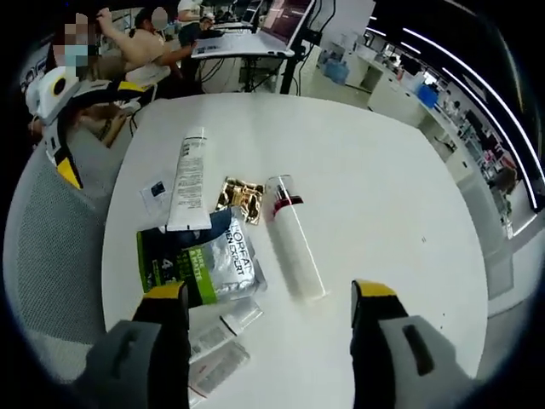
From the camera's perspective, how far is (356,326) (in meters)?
0.070

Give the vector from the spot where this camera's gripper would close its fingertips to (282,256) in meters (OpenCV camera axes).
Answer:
(0.004, 0.012, 0.098)

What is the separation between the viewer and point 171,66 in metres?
0.921

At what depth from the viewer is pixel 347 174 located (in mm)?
325

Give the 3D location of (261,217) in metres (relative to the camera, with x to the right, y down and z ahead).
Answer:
(-0.014, 0.019, 0.248)

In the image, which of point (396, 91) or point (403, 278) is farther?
point (396, 91)

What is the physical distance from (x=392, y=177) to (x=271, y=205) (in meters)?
0.316

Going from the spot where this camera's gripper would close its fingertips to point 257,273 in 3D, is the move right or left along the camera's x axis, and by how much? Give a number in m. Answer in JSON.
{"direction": "left", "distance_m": 0.027}

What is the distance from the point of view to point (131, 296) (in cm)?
15.7

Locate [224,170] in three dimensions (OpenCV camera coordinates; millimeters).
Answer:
(-74, -53, 278)

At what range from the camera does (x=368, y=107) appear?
229.6 centimetres

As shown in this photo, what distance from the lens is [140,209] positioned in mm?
218

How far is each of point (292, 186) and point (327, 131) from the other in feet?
0.753

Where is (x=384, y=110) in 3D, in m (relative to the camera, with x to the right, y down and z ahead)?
(1.643, -1.357, 1.950)

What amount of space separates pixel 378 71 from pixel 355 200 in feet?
11.826

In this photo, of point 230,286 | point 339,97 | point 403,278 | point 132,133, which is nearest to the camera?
point 230,286

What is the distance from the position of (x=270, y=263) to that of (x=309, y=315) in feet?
0.283

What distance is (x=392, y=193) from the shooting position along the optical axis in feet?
1.071

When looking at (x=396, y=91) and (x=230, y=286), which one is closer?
(x=230, y=286)

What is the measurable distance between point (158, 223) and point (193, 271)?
0.086 meters

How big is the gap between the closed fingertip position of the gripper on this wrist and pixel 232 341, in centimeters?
10.0

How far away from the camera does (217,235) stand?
0.718 feet

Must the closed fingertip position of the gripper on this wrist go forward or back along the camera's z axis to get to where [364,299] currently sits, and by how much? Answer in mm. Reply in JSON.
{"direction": "back", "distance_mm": 51}

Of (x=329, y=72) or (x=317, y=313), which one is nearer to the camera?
(x=317, y=313)

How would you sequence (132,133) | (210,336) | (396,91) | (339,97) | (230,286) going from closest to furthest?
(210,336)
(230,286)
(132,133)
(396,91)
(339,97)

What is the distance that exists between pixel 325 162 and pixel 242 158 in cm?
15.8

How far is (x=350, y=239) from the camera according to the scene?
0.255 meters
